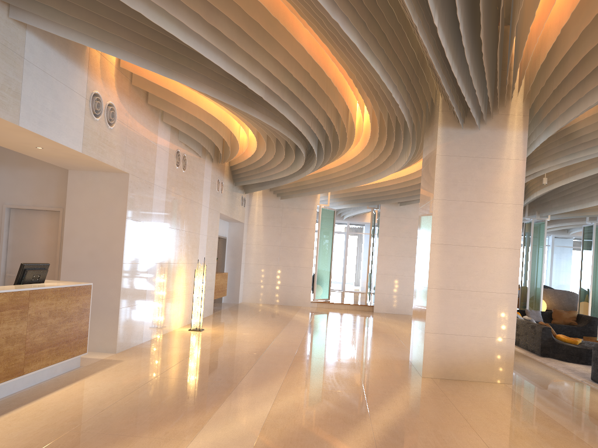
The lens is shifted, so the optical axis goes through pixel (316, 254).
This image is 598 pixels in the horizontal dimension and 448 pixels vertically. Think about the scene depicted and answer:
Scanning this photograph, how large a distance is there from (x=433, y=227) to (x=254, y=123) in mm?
3899

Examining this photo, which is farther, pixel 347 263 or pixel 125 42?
pixel 347 263

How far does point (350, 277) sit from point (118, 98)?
723 inches

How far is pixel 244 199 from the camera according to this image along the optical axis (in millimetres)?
16591

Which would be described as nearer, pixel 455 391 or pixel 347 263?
pixel 455 391

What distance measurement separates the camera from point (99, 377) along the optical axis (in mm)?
6000

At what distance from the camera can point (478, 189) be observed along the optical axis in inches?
285

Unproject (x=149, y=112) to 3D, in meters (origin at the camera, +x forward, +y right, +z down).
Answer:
(8.08, -2.61, -2.21)

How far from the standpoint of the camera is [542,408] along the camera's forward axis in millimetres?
5959

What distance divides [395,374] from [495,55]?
15.1 feet

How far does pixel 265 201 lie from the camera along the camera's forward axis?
17296 mm

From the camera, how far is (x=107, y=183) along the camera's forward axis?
7.48m

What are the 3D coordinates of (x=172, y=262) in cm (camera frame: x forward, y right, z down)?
(969, -270, 16)

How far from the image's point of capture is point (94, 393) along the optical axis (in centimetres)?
534

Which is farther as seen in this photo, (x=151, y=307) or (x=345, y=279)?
(x=345, y=279)

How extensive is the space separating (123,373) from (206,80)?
3.71 meters

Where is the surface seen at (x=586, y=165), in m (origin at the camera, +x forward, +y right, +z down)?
(9.88, 5.13, -1.68)

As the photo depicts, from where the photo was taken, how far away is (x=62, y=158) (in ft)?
21.5

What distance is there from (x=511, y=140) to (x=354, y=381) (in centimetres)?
397

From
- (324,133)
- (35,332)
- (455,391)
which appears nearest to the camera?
(35,332)

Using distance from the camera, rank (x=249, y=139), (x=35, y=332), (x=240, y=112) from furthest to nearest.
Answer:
(x=249, y=139) → (x=240, y=112) → (x=35, y=332)

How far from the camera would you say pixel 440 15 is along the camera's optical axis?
4384 millimetres

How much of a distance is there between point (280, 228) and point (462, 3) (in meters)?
13.1
